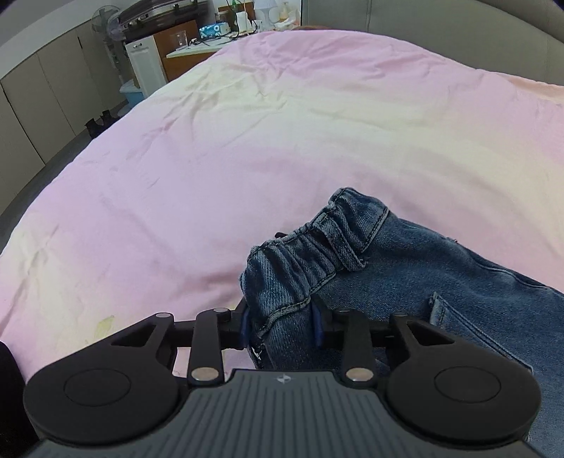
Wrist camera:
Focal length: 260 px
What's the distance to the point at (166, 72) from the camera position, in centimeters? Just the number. 112.4
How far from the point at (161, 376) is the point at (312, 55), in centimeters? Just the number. 57.1
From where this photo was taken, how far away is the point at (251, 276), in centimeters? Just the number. 13.7
